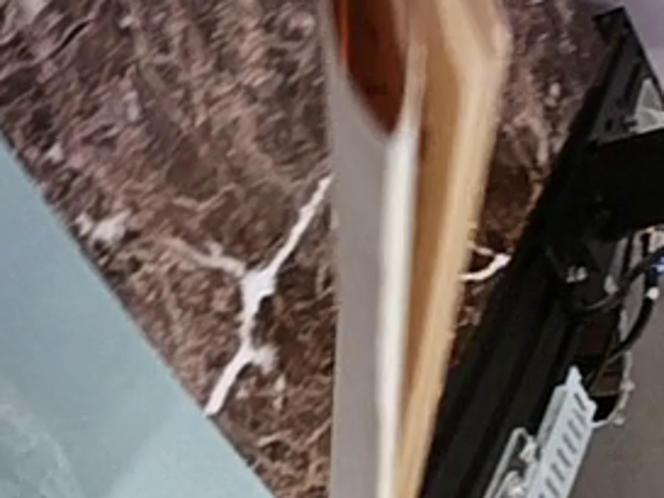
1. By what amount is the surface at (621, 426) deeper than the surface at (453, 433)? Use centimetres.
13.0 cm
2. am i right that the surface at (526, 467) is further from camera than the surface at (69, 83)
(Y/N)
Y
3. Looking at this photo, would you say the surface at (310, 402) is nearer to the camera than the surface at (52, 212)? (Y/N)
N
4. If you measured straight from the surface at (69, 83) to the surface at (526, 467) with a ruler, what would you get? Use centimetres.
30.1 cm
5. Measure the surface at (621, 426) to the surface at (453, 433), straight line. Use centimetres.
18.8 cm
